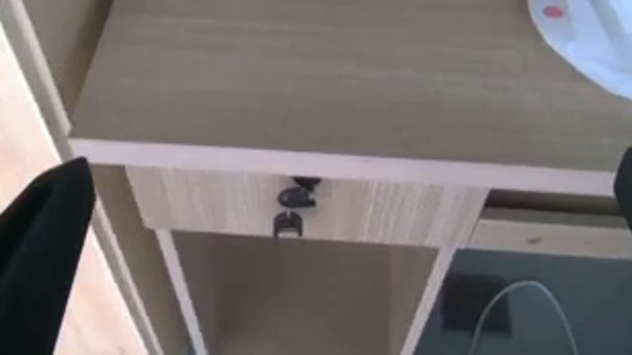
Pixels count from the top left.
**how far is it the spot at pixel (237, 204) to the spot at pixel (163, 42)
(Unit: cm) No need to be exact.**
A straight line from the spot at pixel (237, 204) to the spot at pixel (163, 42) would be 14cm long.

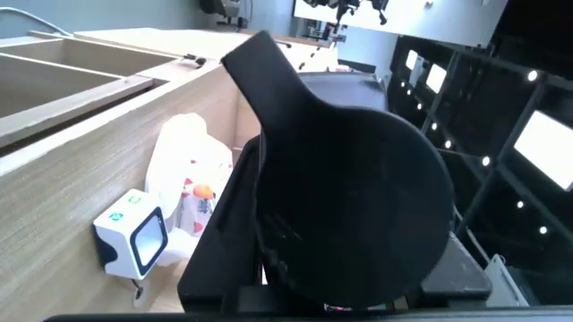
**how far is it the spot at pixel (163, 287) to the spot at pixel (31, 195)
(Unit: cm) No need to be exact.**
A straight line from the spot at pixel (163, 287) to the spot at pixel (31, 195) would be 47cm long.

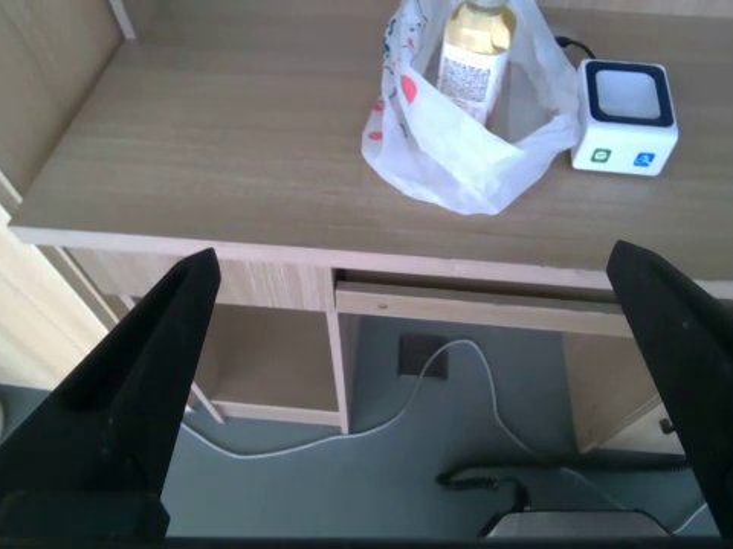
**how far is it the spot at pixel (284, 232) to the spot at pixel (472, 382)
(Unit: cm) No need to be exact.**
A straight line from the spot at pixel (284, 232) to the spot at pixel (472, 382) would be 78cm long.

